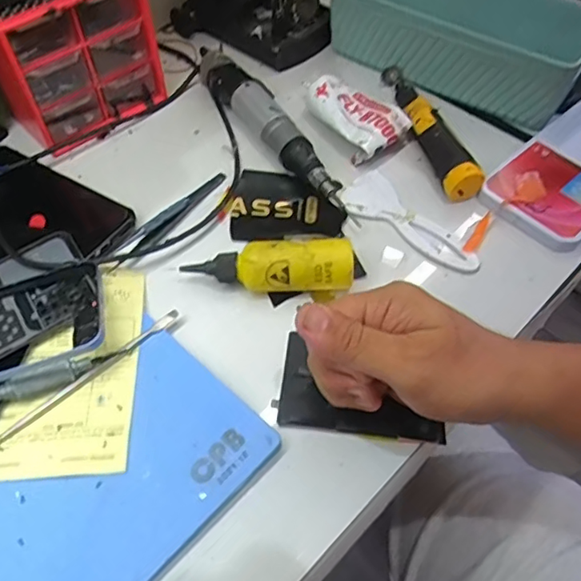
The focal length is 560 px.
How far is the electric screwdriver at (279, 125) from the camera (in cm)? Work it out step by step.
Edge pixels: (201, 55), (346, 210)
Real span parallel to the image plane ~ 18.5 cm
Span in the image = sqrt((346 - 201)**2 + (210 - 55)**2) = 212 px
Depth = focal length * real span / span in the image = 560 * 18.5 / 212 = 48.9 cm
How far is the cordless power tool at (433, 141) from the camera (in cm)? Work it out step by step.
Edge pixels: (394, 65), (469, 199)
Real span parallel to the image plane ~ 13.6 cm
Span in the image = sqrt((469 - 394)**2 + (199 - 65)**2) = 154 px
Depth = focal length * real span / span in the image = 560 * 13.6 / 154 = 49.5 cm
